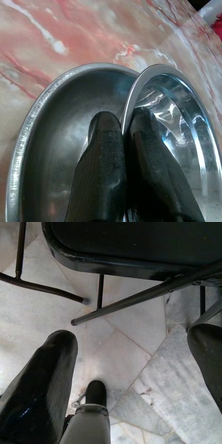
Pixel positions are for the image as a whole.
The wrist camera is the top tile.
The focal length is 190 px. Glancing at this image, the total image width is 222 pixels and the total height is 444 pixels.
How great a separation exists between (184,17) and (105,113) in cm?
57.9

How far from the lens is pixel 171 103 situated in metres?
0.18

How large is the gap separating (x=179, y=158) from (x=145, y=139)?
13.8 cm

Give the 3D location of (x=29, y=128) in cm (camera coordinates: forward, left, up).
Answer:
(9.9, 4.3, -0.9)

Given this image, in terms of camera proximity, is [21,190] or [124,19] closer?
[21,190]

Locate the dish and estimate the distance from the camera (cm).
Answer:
(51, 139), 12.7 cm

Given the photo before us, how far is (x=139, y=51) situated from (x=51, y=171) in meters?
0.22

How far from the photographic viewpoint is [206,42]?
1.919 ft

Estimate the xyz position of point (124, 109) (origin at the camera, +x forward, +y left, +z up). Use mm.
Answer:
(92, -7, 1)

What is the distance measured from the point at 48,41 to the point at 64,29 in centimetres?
3.2

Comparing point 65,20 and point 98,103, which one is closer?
point 98,103

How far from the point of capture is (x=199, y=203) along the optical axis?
178 mm

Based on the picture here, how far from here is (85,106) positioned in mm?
163

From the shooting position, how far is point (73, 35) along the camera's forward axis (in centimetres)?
20.7

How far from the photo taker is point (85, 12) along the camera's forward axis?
241mm

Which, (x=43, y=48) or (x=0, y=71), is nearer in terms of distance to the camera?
(x=0, y=71)

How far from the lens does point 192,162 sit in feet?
0.63

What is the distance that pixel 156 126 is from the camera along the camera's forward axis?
0.09 meters

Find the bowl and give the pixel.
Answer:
(176,139)
